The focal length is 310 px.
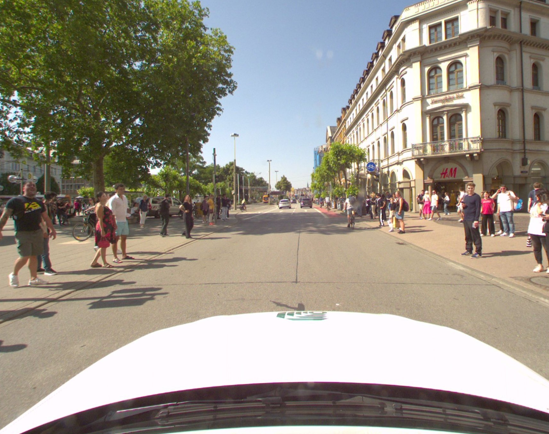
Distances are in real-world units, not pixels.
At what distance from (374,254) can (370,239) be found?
125 inches

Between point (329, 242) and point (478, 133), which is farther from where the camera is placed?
point (478, 133)

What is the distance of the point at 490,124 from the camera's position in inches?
821

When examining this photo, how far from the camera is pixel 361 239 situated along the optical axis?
1131 cm

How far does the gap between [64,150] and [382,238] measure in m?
18.0

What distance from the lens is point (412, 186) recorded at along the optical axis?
24.6 meters

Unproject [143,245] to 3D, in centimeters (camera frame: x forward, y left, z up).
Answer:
(1088, 437, -91)

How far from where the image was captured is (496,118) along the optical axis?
2074 cm

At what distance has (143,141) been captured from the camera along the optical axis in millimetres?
21714

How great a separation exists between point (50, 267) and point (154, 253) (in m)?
2.65

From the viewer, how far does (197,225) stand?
1791cm

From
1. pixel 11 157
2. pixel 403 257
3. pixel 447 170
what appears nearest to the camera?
pixel 403 257

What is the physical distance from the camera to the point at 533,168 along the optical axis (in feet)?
72.5

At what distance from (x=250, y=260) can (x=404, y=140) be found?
2325 cm

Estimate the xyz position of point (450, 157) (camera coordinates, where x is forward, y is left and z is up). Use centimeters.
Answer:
(2223, -1340, 444)

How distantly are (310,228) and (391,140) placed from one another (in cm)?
1885

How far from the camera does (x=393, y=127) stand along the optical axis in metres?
28.0

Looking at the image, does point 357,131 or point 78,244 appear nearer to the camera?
point 78,244

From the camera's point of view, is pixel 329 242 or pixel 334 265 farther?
pixel 329 242

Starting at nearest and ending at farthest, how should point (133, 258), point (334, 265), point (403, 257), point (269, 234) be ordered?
point (334, 265)
point (403, 257)
point (133, 258)
point (269, 234)

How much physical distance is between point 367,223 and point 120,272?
46.0 ft

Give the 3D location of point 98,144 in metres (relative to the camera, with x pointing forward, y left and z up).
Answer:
(18.07, 9.89, 4.07)

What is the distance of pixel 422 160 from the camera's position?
22.7 m
